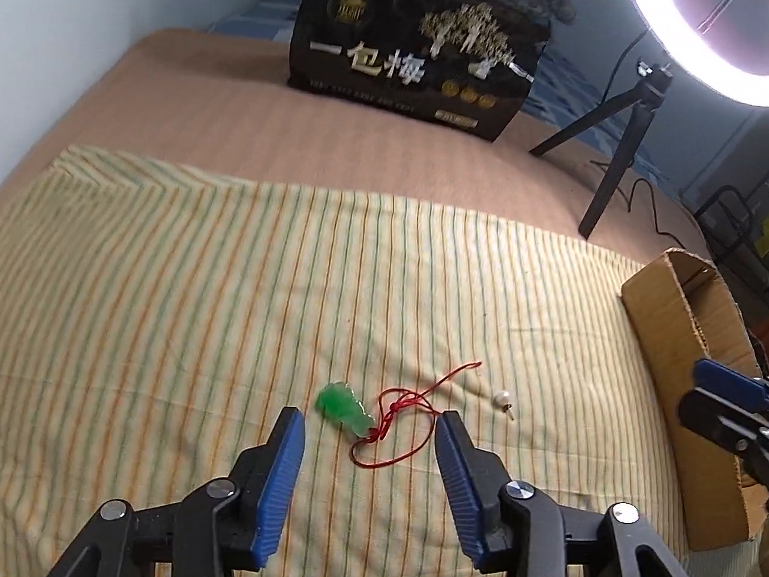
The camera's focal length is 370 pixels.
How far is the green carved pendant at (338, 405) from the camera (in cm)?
17.6
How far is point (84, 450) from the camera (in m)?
0.129
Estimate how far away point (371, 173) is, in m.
0.267
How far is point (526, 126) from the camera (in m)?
0.414
